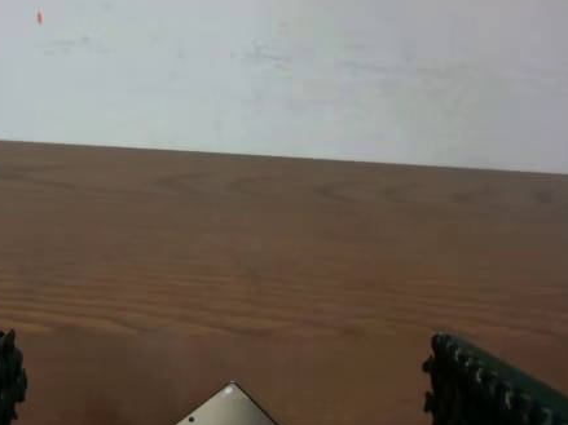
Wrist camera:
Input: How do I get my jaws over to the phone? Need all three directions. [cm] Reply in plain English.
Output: To bring the fingertips to the phone, the gripper must move 0.3 centimeters to the left, 15.5 centimeters down and 10.2 centimeters forward.
